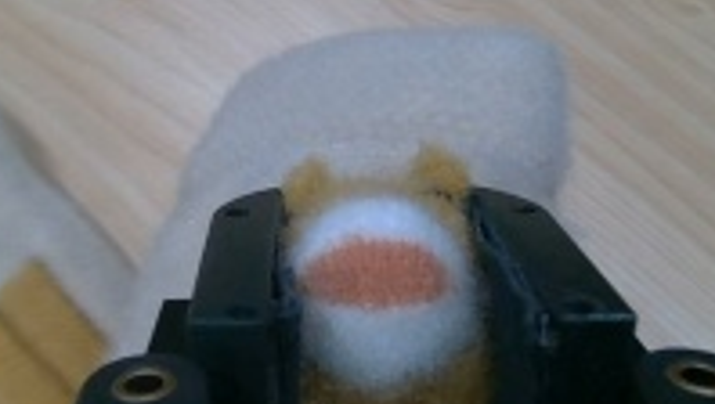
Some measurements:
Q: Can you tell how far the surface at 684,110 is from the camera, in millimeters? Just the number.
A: 287
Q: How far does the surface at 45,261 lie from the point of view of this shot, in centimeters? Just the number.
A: 22.5
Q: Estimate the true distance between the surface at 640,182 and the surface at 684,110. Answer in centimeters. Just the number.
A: 3.7
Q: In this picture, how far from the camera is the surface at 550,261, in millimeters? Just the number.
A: 82
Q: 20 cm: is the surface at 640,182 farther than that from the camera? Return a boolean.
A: True
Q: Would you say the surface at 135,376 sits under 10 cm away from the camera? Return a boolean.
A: True
